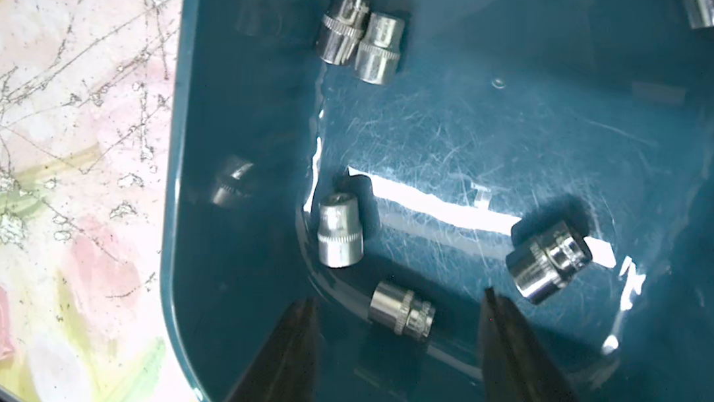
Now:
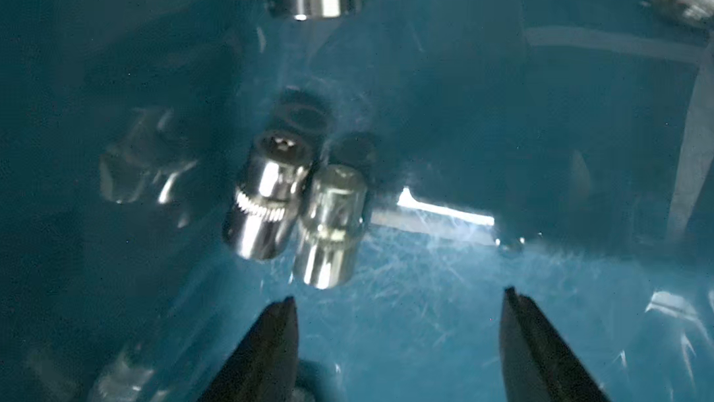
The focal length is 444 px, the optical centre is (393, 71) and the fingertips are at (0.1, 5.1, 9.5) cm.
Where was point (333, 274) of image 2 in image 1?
[381, 74]
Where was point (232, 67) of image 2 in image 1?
out of view
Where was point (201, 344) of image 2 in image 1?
[285, 146]
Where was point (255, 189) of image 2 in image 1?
[336, 12]
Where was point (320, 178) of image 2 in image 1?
[376, 12]
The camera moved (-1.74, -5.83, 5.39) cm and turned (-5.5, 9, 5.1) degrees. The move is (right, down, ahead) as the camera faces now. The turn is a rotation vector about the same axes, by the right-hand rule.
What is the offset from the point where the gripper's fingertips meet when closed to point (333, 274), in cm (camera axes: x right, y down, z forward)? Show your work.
In image 1: (381, 74)
Lens distortion: small
Corrected for the turn = (381, 74) rotated by (5.5, -9, -5.1) degrees = (309, 35)
Disparity in y = 35 − 274 = -239 px
Pixels from centre = 35 − 71 = -36 px
Depth = (focal length × move down − pixels from centre × move ahead) / disparity = (444 × (-5.83) − (-36) × 5.39) / (-239) = (-2588.52 − (-194.04)) / (-239) = -2394.48 / (-239) = 10.0 cm
Right of the camera ≈ -1.3 cm
Down from the camera ≈ 4.3 cm
From the fingertips = (right, down, depth) − fingertips = (-1.3, 4.3, 10.0) − (0.1, 5.1, 9.5) = (-1.4, -0.8, 0.5) cm
Is that point where the fingertips would close? maybe
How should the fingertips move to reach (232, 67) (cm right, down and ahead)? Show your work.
In image 1: out of view, so can't triangulate
Depth ≈ 10.1 cm
Right of the camera = (x − centre x) × depth / focal length = (232 − 393) × 10.1 / 444 = -3.7 cm
Down from the camera = (y − centre y) × depth / focal length = (67 − 71) × 10.1 / 444 = -0.1 cm
From the fingertips = (right, down, depth) − fingertips = (-3.7, -0.1, 10.1) − (0.1, 5.1, 9.5) = (-3.8, -5.2, 0.6) cm
Is that point where the fingertips would close? no
